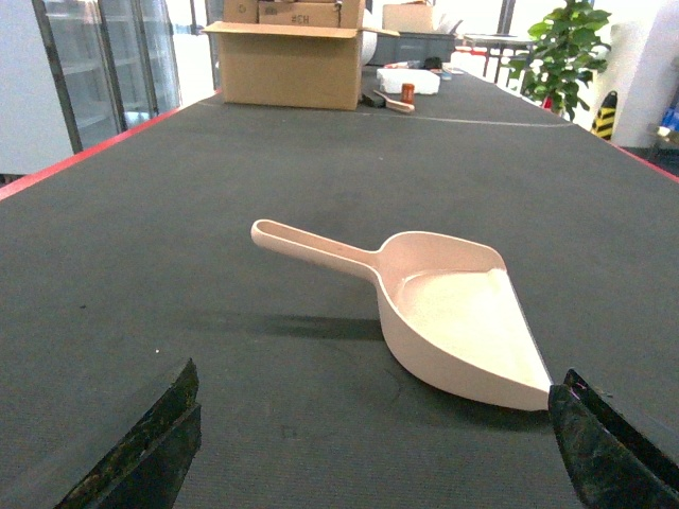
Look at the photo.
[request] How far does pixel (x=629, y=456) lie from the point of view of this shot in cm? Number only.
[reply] 7.7
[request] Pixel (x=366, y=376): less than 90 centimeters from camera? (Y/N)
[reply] Y
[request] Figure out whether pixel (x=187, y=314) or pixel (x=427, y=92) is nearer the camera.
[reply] pixel (x=187, y=314)
